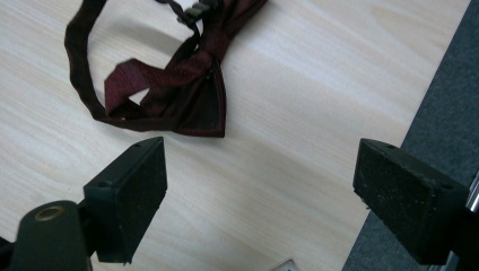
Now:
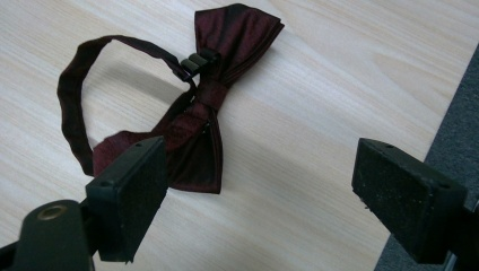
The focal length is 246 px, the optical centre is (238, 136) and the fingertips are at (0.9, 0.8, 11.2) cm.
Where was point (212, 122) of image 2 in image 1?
[216, 69]
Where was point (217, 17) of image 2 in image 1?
out of view
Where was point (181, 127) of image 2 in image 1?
[186, 69]
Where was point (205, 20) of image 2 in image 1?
out of view
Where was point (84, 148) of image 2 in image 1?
[91, 97]
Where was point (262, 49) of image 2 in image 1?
[263, 0]
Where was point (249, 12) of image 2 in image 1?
out of view
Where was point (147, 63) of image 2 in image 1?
[151, 18]
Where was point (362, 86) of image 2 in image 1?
[359, 37]
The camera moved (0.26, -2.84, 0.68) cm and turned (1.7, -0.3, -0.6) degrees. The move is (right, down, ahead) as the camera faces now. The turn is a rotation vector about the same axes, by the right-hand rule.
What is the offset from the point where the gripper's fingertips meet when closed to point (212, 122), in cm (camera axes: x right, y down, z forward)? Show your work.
In image 1: (216, 69)
Lens distortion: small
Without the rotation = (216, 69) rotated by (-1.7, 0.3, 0.6) degrees = (218, 77)
Disparity in y = 77 - 122 = -45 px
Pixels from centre = 77 - 136 = -59 px
Depth = (focal length * move down - pixels from centre * move ahead) / disparity = (246 * (-2.84) - (-59) * 0.68) / (-45) = (-698.64 - (-40.12)) / (-45) = -658.52 / (-45) = 14.6 cm
Right of the camera = (x - centre x) * depth / focal length = (212 - 238) * 14.6 / 246 = -1.5 cm
Down from the camera = (y - centre y) * depth / focal length = (122 - 136) * 14.6 / 246 = -0.8 cm
From the fingertips = (right, down, depth) - fingertips = (-1.5, -0.8, 14.6) - (0.9, 0.8, 11.2) = (-2.4, -1.6, 3.4) cm
Would the fingertips close on that exact spot? no
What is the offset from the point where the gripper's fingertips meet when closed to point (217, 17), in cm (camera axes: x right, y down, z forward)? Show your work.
In image 1: out of view, so can't triangulate
Estimated depth ≈ 15.8 cm
Right of the camera = (x - centre x) * depth / focal length = (217 - 238) * 15.8 / 246 = -1.3 cm
Down from the camera = (y - centre y) * depth / focal length = (17 - 136) * 15.8 / 246 = -7.6 cm
From the fingertips = (right, down, depth) - fingertips = (-1.3, -7.6, 15.8) - (0.9, 0.8, 11.2) = (-2.2, -8.4, 4.6) cm
Would the fingertips close on that exact spot? no
